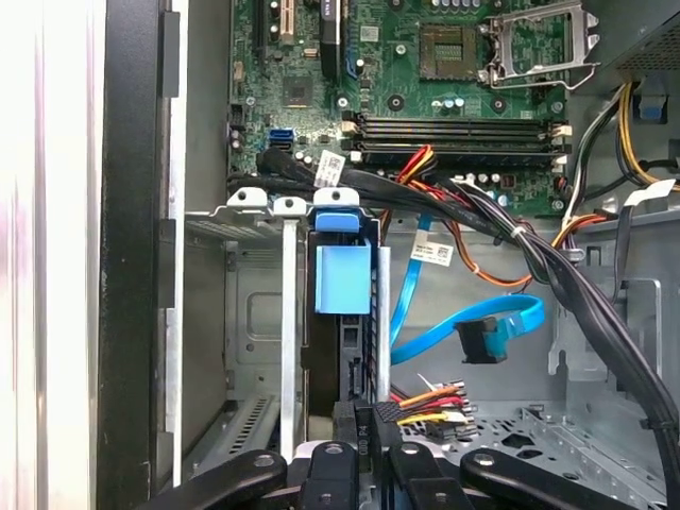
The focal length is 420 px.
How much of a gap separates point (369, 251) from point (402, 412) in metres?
0.060

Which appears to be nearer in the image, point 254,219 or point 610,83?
point 254,219

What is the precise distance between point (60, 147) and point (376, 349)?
0.298m

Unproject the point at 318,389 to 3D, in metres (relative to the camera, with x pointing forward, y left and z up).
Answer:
(0.166, 0.008, -0.051)

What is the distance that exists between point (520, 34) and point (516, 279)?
0.180 metres

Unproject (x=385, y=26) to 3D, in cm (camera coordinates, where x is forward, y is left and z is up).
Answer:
(30.6, -3.5, 17.1)

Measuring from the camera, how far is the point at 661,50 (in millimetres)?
254

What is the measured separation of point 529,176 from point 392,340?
0.535ft

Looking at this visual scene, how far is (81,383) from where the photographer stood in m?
0.317

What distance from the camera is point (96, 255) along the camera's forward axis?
31.9 cm

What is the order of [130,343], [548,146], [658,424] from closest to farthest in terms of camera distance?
[130,343], [658,424], [548,146]

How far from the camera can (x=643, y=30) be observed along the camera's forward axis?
0.241 meters

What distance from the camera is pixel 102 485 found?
0.466 feet

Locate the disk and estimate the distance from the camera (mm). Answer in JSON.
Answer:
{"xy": [342, 278], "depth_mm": 162}

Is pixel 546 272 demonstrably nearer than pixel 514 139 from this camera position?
Yes

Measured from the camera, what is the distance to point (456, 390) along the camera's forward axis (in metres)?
0.184

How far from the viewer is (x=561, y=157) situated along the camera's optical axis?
0.927 ft

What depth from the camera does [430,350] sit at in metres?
0.317
